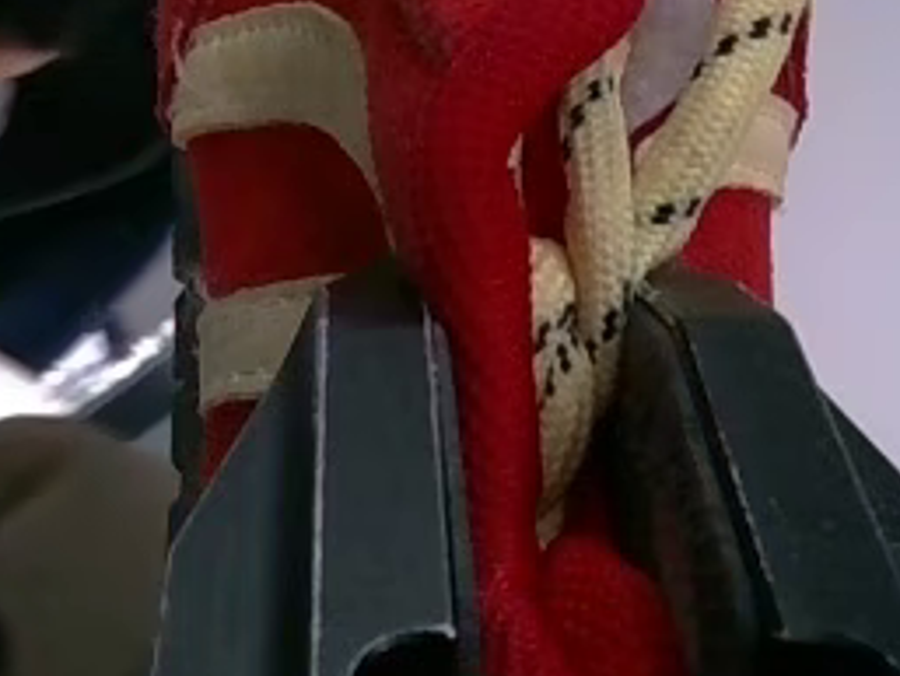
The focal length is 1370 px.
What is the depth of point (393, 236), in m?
0.083
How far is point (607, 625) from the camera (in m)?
0.071
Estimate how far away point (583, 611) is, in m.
0.072
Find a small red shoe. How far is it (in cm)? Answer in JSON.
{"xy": [453, 47], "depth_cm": 7.9}
